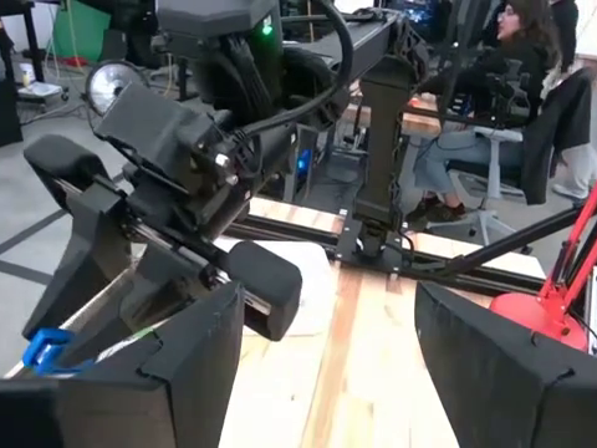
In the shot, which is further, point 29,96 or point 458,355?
point 29,96

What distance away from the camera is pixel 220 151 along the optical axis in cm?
20.8

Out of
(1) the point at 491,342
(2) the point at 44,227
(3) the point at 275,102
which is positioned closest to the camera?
(1) the point at 491,342

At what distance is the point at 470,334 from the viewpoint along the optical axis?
0.08m

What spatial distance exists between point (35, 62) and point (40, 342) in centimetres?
479.1

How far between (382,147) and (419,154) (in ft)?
4.66

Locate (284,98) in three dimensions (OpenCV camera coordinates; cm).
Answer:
(-1.0, -8.5, 27.3)

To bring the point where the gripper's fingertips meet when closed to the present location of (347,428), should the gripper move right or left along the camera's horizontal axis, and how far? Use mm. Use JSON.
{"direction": "right", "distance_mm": 50}

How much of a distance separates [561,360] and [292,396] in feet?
1.61

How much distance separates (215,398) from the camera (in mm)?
81

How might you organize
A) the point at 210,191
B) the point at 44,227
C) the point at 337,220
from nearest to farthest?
the point at 210,191
the point at 337,220
the point at 44,227

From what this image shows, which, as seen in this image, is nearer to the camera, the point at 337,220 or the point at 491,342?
the point at 491,342

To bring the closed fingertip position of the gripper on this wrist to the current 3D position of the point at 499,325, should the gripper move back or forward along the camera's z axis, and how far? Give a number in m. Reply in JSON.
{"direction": "back", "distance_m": 0.031}

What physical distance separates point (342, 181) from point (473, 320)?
2742 millimetres

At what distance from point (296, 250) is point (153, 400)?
2.053 ft

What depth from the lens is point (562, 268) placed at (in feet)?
2.03

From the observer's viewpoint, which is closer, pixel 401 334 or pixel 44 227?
pixel 401 334

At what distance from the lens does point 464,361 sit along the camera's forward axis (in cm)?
8.1

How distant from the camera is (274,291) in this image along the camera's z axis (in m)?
0.21

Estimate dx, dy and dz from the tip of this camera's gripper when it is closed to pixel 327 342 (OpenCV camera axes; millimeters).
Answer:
(34, 156, 487)

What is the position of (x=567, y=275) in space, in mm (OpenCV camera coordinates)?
(412, 79, 615)

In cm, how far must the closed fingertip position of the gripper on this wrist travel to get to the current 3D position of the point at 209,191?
12.9

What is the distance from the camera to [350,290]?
709 mm

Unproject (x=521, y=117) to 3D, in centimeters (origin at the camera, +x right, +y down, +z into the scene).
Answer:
(94.4, -45.0, 170.5)

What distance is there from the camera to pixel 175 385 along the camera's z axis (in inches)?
2.35

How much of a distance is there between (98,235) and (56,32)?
5.36 m

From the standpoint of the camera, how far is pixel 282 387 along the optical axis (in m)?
0.52
